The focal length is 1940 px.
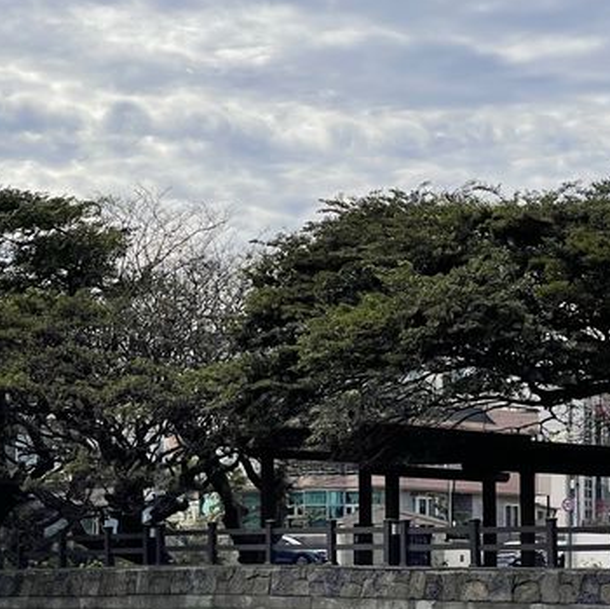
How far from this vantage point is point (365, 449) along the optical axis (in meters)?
34.6

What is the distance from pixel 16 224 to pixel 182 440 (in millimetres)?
7284

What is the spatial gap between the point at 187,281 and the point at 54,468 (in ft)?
16.4

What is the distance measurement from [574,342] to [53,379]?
10.8m

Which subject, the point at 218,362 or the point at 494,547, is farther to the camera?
the point at 218,362

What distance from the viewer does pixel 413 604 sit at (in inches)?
1200

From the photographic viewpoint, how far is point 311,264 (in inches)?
1504

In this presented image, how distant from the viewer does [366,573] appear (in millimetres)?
31450

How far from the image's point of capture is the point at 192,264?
42602mm

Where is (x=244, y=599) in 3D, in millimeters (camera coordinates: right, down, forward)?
(-1053, 5170, 33809)

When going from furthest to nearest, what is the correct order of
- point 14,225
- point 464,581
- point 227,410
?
point 14,225 → point 227,410 → point 464,581

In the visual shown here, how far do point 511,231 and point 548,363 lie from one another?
263 cm

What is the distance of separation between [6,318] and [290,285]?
19.2 feet

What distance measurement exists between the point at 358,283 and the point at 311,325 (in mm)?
2850

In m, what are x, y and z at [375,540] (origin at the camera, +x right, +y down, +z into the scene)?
(1.77, 5.89, 48.36)

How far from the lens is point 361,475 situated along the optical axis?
117ft

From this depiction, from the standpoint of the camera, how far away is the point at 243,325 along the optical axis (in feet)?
124

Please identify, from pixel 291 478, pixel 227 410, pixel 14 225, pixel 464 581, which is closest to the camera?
pixel 464 581

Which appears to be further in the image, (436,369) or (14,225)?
(14,225)

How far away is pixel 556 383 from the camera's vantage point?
33.9m

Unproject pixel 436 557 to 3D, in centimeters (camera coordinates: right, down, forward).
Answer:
(360, 691, 5289)

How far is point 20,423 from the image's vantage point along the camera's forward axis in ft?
130
